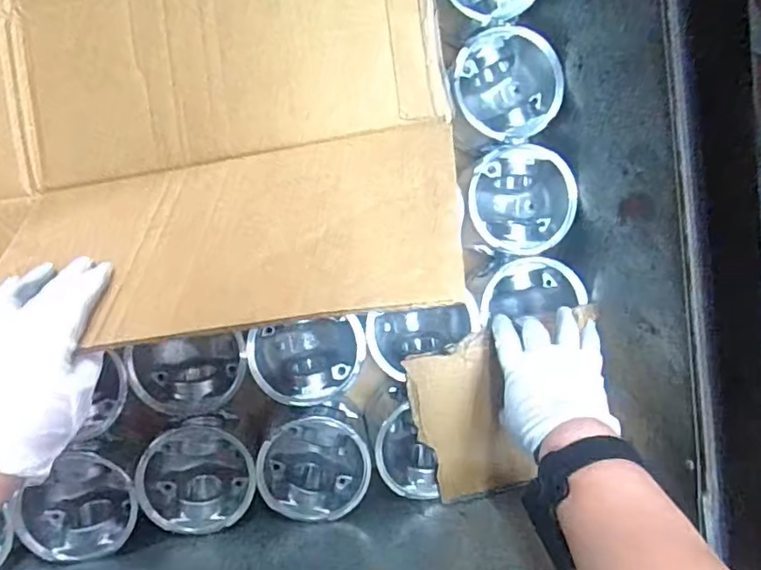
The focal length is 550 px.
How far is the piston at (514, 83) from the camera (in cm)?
59.0
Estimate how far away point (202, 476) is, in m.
0.54
